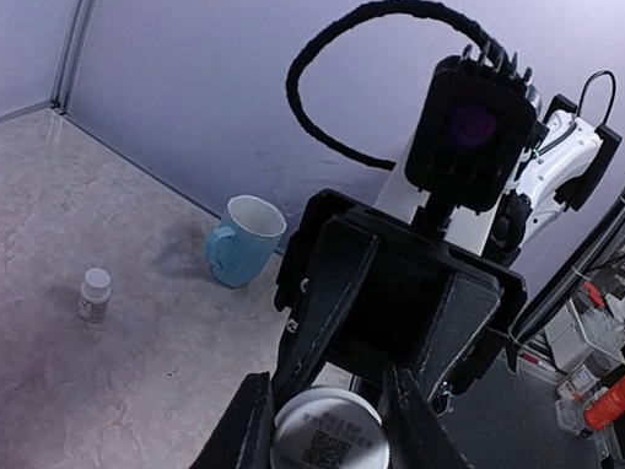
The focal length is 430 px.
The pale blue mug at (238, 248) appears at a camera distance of 53.5 cm.
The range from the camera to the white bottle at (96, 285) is 40.3 cm.
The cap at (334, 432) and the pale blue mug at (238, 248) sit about 47.1 cm from each other.
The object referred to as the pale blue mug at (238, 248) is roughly 12.7 cm long.
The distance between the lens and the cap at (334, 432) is 7.8 cm.
